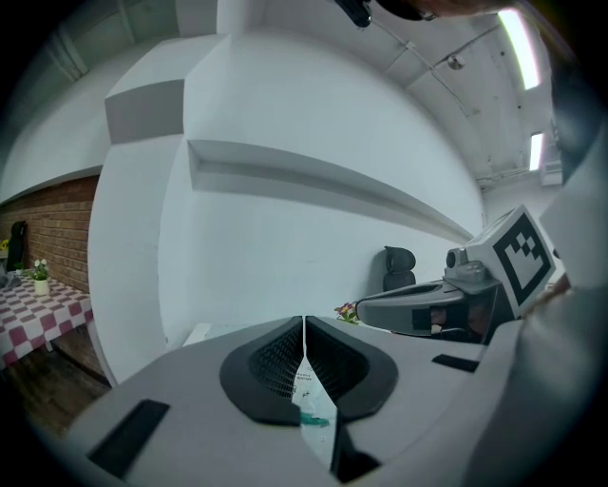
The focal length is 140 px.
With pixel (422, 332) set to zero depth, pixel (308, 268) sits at 60 cm.
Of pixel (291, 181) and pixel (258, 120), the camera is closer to pixel (258, 120).
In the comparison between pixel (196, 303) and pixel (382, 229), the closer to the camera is pixel (196, 303).
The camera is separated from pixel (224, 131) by 42 cm.
